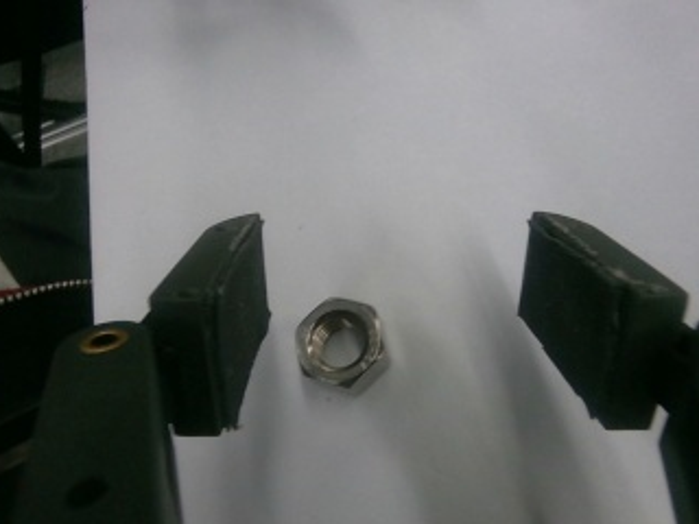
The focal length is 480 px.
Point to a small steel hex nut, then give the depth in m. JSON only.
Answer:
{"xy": [341, 346], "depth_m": 0.122}

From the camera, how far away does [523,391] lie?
0.366ft

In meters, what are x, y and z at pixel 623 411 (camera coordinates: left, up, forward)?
(-0.042, -0.023, 0.071)

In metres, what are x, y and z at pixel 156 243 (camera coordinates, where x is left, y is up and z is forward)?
(0.062, 0.006, 0.154)

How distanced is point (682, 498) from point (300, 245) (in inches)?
4.17

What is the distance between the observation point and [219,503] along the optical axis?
116 millimetres

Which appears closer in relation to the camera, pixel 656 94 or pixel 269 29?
pixel 656 94

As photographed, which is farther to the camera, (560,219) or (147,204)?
(147,204)

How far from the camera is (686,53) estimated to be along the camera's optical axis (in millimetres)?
142

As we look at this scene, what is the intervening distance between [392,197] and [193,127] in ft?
0.265

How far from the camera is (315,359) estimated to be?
115 mm

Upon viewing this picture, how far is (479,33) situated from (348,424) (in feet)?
0.445

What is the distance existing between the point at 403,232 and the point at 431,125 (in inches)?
1.54

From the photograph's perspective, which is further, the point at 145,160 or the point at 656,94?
the point at 145,160

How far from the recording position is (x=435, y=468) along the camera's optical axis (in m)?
0.109

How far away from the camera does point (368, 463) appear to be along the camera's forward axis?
4.42 inches

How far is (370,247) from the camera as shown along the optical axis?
0.137 metres

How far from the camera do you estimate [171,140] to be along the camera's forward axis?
172 mm
